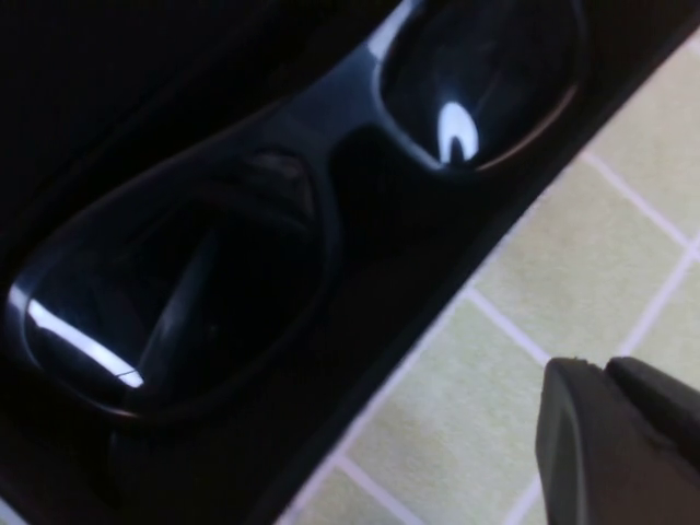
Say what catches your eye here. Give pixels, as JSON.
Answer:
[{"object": "glasses", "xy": [208, 273]}]

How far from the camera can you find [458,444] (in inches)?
5.64

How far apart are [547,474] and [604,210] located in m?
0.074

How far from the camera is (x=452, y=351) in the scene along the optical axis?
0.482ft

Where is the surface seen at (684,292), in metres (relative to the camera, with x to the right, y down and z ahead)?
(0.081, 0.005, 0.159)

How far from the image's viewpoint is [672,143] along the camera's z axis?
0.545ft

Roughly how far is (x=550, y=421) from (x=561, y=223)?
0.204 ft

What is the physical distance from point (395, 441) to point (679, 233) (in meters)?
0.086

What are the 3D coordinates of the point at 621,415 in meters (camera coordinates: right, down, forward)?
(0.038, 0.020, 0.092)

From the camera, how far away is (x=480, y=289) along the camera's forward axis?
15.1 cm

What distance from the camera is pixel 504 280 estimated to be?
152mm

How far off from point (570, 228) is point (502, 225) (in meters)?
0.051

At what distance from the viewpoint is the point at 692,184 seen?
0.165m

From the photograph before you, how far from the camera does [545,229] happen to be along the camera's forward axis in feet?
0.513

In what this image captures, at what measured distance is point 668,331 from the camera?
0.513 ft
